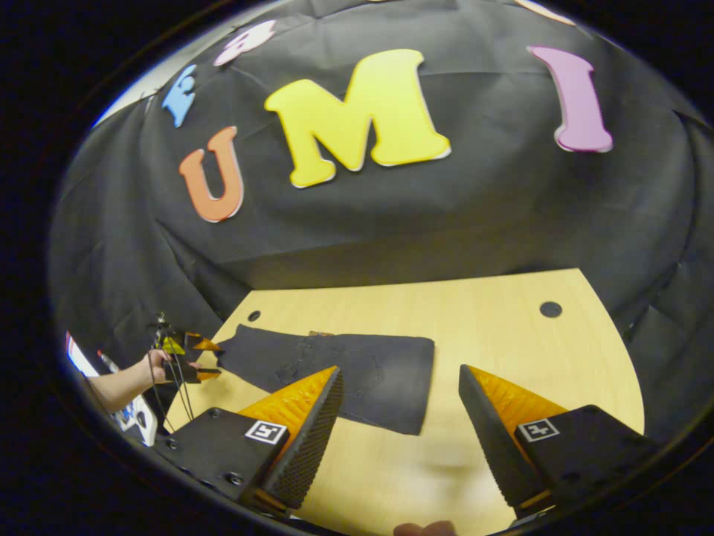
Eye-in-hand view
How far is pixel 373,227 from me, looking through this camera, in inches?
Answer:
20.8 in
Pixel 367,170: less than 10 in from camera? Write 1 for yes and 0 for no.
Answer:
0
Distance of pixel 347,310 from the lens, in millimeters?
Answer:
634 mm
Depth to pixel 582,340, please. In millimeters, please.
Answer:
279 mm
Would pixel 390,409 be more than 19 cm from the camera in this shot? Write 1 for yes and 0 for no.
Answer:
1
